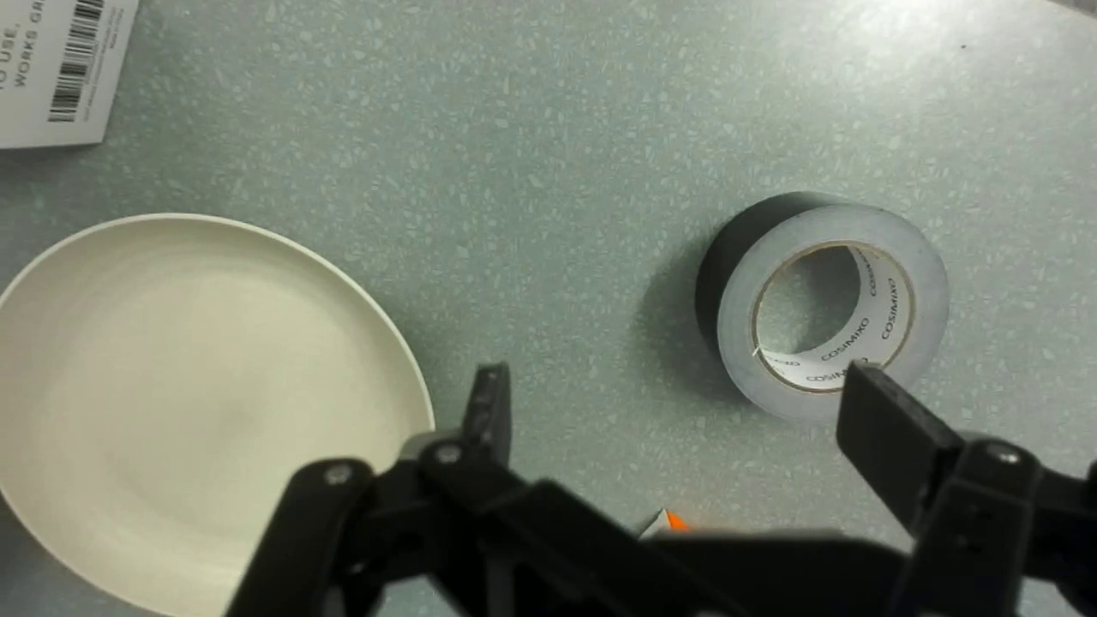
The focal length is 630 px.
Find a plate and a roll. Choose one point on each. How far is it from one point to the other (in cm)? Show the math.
Plate: pixel (207, 362), depth ≈ 37.0 cm
Roll: pixel (798, 224), depth ≈ 29.9 cm
Offset in the image plane ≈ 32.7 cm
Depth offset = 37.0 - 29.9 = 7.1 cm
Total distance = sqrt(offset in the image plane^2 + depth offset^2) = sqrt(32.7^2 + 7.1^2) = 33.5 cm
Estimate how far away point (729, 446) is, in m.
0.396
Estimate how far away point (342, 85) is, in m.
0.331
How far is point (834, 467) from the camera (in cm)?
40.1
